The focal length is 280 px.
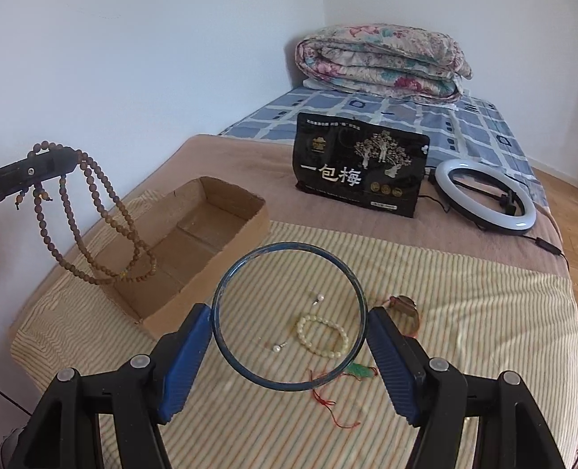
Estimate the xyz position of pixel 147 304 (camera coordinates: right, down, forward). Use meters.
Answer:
(-0.206, 0.102, 0.353)

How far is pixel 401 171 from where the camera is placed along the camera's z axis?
16.31 inches

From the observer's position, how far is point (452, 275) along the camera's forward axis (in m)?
0.353

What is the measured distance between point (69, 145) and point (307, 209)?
512 millimetres

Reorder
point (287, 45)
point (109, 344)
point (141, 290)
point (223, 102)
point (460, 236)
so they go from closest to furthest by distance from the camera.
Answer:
point (109, 344)
point (141, 290)
point (460, 236)
point (223, 102)
point (287, 45)

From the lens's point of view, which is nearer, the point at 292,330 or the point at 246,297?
the point at 292,330

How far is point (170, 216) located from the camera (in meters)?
0.454

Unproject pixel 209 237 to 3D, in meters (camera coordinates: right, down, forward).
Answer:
(-0.130, 0.005, 0.439)

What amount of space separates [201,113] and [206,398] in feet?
2.444

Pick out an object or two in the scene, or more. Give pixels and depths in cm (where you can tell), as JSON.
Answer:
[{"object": "black pouch", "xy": [360, 166], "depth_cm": 44.8}, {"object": "folded floral quilt", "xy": [382, 59], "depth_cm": 89.6}, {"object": "white ring light", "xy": [485, 197]}, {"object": "cream bead bracelet", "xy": [322, 336]}, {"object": "plain tan blanket", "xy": [240, 157], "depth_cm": 64.4}, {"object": "red watch", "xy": [407, 311], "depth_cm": 31.1}]

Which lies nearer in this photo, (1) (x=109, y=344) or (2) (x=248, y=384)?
(2) (x=248, y=384)

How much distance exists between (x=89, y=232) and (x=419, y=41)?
1.214 metres

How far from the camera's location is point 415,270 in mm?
364

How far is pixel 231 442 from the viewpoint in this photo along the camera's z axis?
22.5cm

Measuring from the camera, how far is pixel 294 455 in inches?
8.37

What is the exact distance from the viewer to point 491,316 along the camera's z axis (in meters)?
0.292

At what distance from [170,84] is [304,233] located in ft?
1.779

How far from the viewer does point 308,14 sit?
1.058 m
